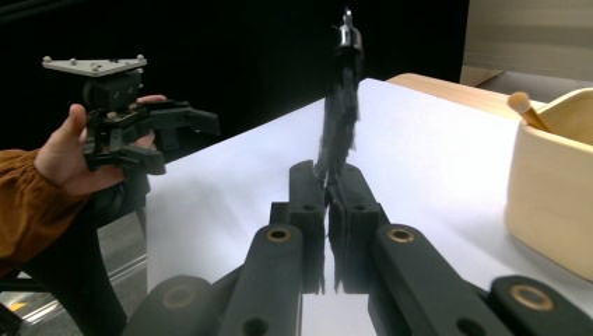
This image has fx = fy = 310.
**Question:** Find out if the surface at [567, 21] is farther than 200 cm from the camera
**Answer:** no

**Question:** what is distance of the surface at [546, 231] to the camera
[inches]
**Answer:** Depth: 8.9 in.

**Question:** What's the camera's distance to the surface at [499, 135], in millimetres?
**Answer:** The camera is 384 mm from the surface at [499, 135].

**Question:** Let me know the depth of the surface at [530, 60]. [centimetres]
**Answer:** It's roughly 130.1 cm from the lens.

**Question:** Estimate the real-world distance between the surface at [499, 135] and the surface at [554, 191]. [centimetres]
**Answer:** Close to 20.6 cm.

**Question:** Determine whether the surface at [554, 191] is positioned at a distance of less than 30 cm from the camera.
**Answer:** yes

